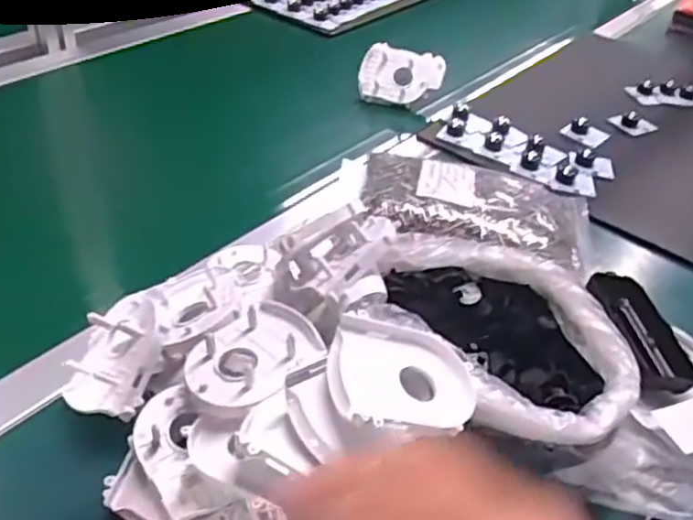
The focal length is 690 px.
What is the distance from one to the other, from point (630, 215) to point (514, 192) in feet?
0.880

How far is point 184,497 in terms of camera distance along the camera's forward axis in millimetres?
391

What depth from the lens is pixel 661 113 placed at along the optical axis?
89.3 centimetres

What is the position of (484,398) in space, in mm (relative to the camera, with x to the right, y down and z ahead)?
(79, 79, 393)

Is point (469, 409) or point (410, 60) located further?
point (410, 60)

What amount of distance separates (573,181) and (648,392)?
10.86 inches

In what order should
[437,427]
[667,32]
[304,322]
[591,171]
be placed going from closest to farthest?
[437,427] < [304,322] < [591,171] < [667,32]

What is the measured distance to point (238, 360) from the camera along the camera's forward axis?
0.422m

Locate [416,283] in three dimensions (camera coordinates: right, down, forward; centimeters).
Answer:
(5.0, 1.7, 49.8)

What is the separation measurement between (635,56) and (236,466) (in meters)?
0.906

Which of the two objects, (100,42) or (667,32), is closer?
(100,42)

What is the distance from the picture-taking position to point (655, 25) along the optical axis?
1077 mm

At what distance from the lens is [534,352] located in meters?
0.479

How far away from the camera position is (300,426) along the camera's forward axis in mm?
366

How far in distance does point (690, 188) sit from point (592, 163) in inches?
6.18

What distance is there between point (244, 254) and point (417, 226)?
148mm

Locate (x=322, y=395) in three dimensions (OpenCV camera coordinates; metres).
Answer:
(-0.013, 0.073, 0.371)

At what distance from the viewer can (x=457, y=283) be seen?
0.500m

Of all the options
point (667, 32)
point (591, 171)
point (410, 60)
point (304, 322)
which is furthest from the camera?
point (667, 32)

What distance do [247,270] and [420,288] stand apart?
13.5 cm

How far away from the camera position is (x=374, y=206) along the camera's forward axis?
1.948 feet

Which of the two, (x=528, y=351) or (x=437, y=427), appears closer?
(x=437, y=427)

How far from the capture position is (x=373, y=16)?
1.061 metres
